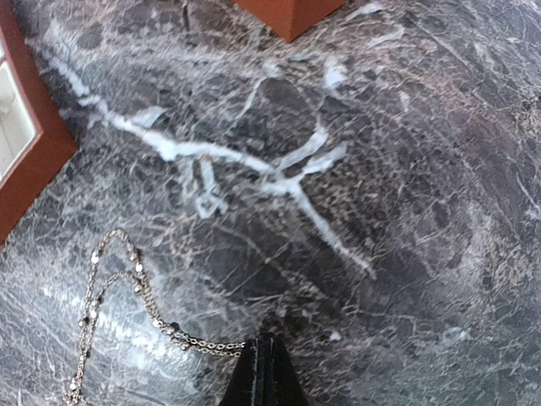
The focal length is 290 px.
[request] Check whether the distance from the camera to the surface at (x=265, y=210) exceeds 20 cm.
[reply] No
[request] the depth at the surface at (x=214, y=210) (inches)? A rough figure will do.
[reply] 4 in from the camera.
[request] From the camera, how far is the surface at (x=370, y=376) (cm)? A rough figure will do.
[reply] Approximately 10 cm.
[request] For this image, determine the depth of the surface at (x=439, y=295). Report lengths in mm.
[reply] The surface at (x=439, y=295) sits about 98 mm away.
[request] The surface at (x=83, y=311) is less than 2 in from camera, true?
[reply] No
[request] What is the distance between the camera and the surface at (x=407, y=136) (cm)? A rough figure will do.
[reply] I'd estimate 10 cm.
